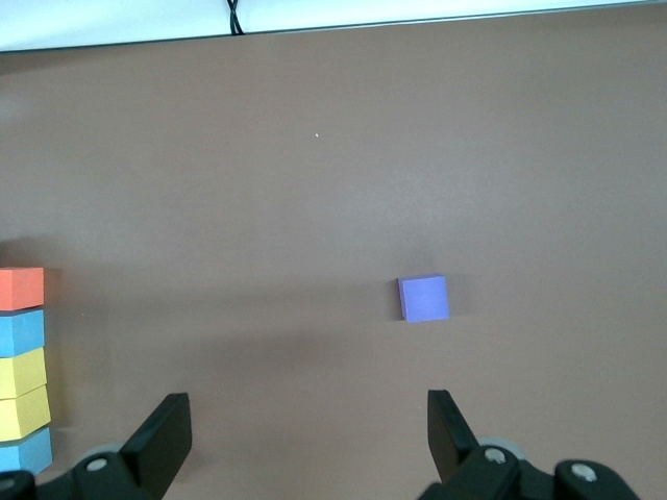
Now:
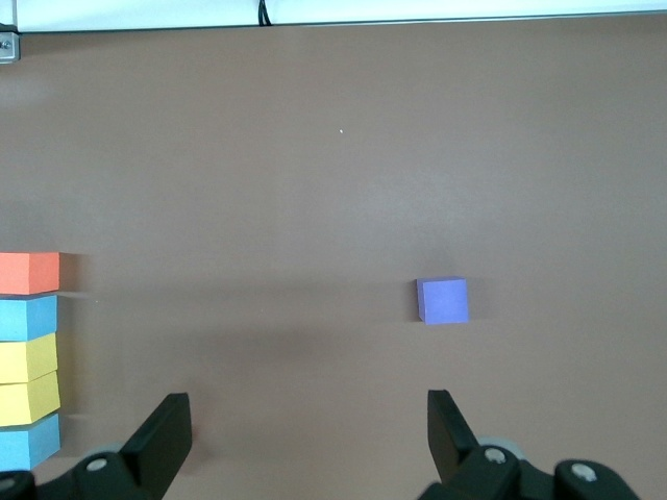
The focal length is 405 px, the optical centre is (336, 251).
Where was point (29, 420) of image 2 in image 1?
[19, 435]
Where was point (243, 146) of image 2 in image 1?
[220, 154]
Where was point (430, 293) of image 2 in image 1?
[411, 291]
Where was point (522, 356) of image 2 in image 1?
[506, 350]
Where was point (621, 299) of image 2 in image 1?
[601, 289]
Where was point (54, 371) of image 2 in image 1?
[43, 385]
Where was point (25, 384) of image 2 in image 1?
[13, 400]
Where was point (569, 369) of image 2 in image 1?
[553, 360]
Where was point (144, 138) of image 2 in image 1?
[122, 150]
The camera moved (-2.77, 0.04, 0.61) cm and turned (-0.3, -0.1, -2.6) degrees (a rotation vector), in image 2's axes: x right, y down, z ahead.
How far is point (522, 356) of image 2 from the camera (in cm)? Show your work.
Match in image 1: (506, 350)
Lens distortion: small
Without the rotation = (506, 350) rotated by (0.3, 0.1, 2.6) degrees = (502, 355)
Parallax in x = 502 − 522 = -20 px
Pixels from centre = 502 − 336 = 166 px
Depth = (focal length × move right − pixels from centre × move ahead) / parallax = (405 × (-2.77) − 166 × 0.61) / (-20) = (-1121.85 − 101.26) / (-20) = -1223.11 / (-20) = 61.2 cm
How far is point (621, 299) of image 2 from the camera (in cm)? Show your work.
Match in image 1: (601, 289)
Lens distortion: small
Without the rotation = (601, 289) rotated by (0.3, 0.1, 2.6) degrees = (600, 299)
Parallax in x = 600 − 621 = -21 px
Pixels from centre = 600 − 336 = 264 px
Depth = (focal length × move right − pixels from centre × move ahead) / parallax = (405 × (-2.77) − 264 × 0.61) / (-21) = (-1121.85 − 161.04) / (-21) = -1282.89 / (-21) = 61.1 cm
